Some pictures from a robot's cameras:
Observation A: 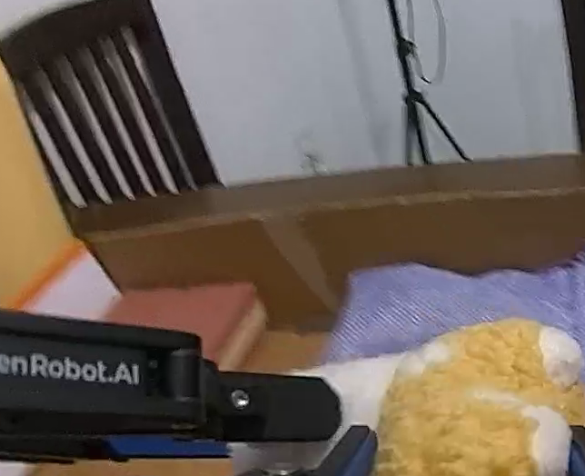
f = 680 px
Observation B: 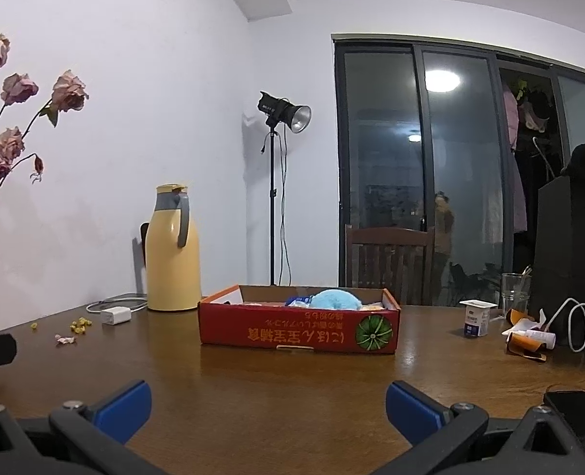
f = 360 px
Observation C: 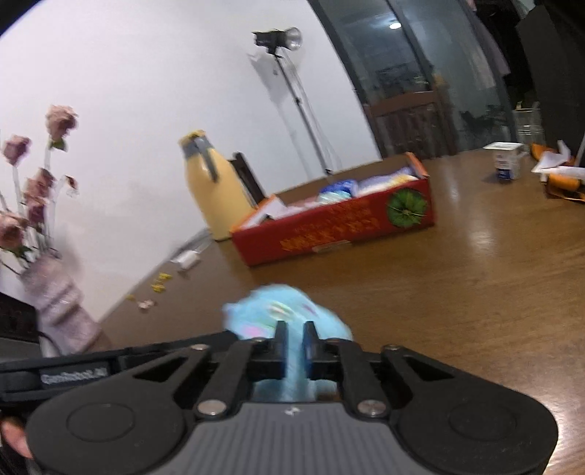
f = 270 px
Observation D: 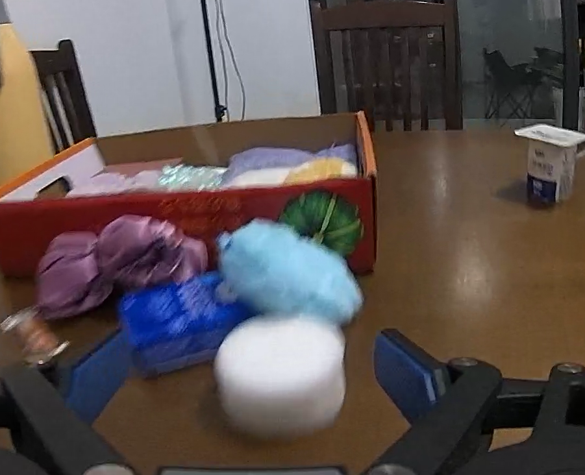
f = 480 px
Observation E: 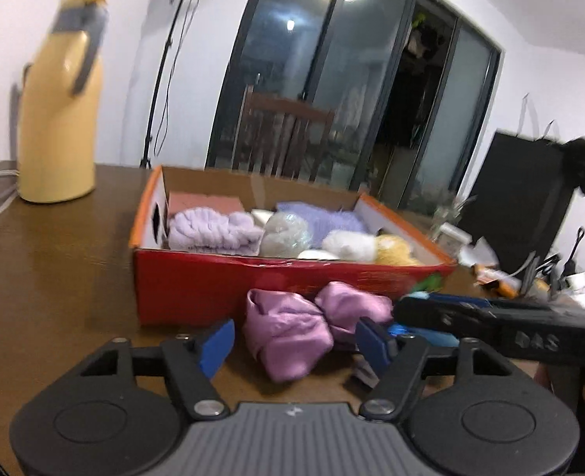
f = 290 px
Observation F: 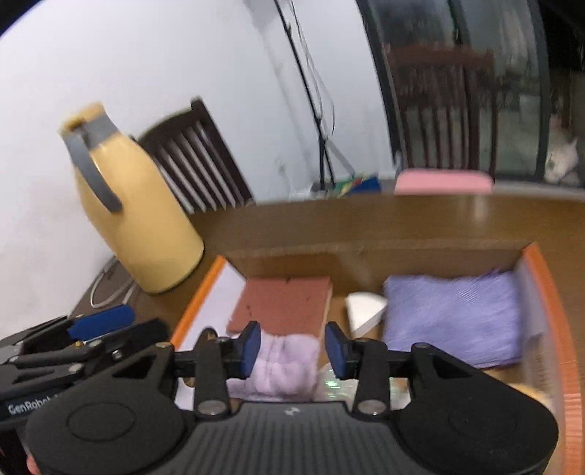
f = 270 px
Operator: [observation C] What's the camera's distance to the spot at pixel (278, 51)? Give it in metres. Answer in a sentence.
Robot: The distance between the camera and the spot at pixel (278, 51) comes out to 1.503 m.
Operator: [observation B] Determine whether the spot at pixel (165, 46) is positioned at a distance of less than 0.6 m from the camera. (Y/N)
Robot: N
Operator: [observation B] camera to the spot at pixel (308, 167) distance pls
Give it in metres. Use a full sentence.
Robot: The camera sees the spot at pixel (308, 167) at a depth of 2.283 m.
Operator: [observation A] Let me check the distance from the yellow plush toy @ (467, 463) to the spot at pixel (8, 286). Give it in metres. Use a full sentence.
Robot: The distance separating the yellow plush toy @ (467, 463) and the spot at pixel (8, 286) is roughly 0.473 m.
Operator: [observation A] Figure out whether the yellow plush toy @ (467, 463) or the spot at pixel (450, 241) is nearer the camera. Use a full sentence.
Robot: Looking at the spot at pixel (450, 241) and the yellow plush toy @ (467, 463), the camera sits closer to the yellow plush toy @ (467, 463).
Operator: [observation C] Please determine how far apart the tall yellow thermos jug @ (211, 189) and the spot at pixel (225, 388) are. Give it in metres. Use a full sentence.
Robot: The direct distance between the tall yellow thermos jug @ (211, 189) and the spot at pixel (225, 388) works out to 0.679 m.
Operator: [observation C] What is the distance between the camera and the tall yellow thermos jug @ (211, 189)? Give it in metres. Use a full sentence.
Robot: The tall yellow thermos jug @ (211, 189) appears at a camera distance of 0.672 m.
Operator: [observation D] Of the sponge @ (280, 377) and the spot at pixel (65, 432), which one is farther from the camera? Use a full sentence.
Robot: Between the sponge @ (280, 377) and the spot at pixel (65, 432), the one that lies farther from the camera is the sponge @ (280, 377).
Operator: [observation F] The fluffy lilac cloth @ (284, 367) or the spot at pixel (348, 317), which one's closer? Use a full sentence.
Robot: Looking at the spot at pixel (348, 317) and the fluffy lilac cloth @ (284, 367), what sits nearer the lens is the fluffy lilac cloth @ (284, 367).
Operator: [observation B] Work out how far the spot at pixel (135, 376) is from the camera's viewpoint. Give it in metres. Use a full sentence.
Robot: Judging by eye, the spot at pixel (135, 376) is 0.418 m from the camera.
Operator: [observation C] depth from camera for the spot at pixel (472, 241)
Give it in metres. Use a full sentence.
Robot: Along the camera's viewing axis, the spot at pixel (472, 241) is 0.271 m out.
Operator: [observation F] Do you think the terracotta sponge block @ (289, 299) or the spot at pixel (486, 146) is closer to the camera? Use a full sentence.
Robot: Of the two, the terracotta sponge block @ (289, 299) and the spot at pixel (486, 146), the one nearest the camera is the terracotta sponge block @ (289, 299).
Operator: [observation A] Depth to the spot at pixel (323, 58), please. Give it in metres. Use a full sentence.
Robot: Looking through the camera, the spot at pixel (323, 58) is about 1.752 m away.
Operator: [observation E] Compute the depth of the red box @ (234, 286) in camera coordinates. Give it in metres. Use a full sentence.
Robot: The distance between the lens and the red box @ (234, 286) is 0.211 m.
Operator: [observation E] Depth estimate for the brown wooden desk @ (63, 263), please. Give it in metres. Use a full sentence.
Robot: Seen from the camera, the brown wooden desk @ (63, 263) lies at a depth of 0.227 m.
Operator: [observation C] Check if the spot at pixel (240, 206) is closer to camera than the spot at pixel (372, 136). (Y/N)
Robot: Y
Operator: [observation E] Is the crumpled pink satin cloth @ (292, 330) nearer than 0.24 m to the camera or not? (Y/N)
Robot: Y
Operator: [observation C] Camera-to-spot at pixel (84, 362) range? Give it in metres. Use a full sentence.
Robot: The spot at pixel (84, 362) has a depth from the camera of 0.141 m.
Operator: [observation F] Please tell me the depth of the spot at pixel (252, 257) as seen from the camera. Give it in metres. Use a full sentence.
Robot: The range from the camera to the spot at pixel (252, 257) is 0.291 m.
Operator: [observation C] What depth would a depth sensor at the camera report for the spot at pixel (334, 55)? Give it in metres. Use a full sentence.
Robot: The estimated depth of the spot at pixel (334, 55) from the camera is 1.540 m.
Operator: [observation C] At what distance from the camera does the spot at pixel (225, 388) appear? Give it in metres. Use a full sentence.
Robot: Looking through the camera, the spot at pixel (225, 388) is about 0.064 m away.
